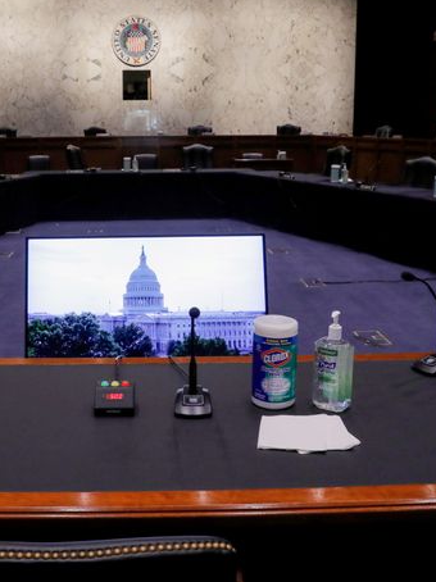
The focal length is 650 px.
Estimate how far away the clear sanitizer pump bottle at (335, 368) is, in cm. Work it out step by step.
Opposite edges: (336, 310), (331, 413)
Actual size across the line of sight ≈ 21.4 cm
Apparent size = √((336 - 331)² + (413 - 310)²) = 103 px
Distance from the camera = focal length × actual size / apparent size = 650 × 21.4 / 103 = 135.0 cm
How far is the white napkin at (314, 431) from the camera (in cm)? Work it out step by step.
Opposite edges: (256, 443), (360, 441)
Actual size across the line of sight ≈ 19.7 cm
Apparent size = √((360 - 256)² + (443 - 441)²) = 104 px
Distance from the camera = focal length × actual size / apparent size = 650 × 19.7 / 104 = 123.1 cm
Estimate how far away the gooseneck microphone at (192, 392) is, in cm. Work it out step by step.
Opposite edges: (193, 306), (192, 418)
Actual size across the line of sight ≈ 23.2 cm
Apparent size = √((193 - 192)² + (418 - 306)²) = 112 px
Distance from the camera = focal length × actual size / apparent size = 650 × 23.2 / 112 = 134.6 cm
